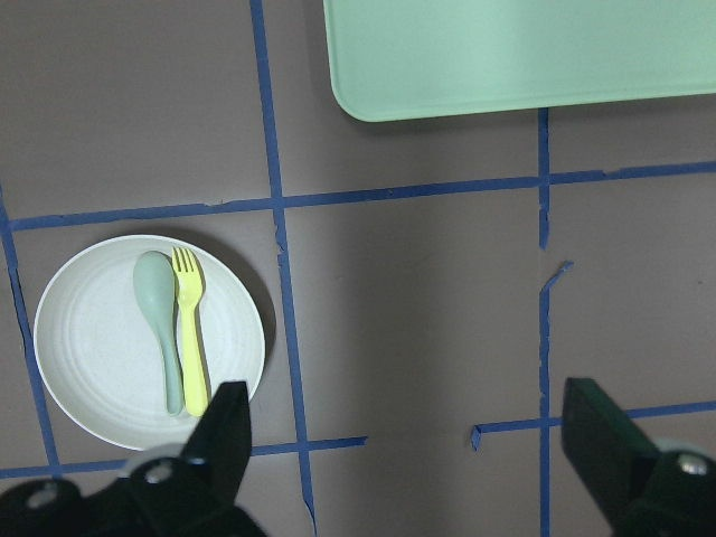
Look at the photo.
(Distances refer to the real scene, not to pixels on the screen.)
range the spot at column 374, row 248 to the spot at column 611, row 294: 0.230 m
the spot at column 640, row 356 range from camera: 0.510 m
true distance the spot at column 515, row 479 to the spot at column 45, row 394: 0.466 m
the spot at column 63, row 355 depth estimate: 0.479 m
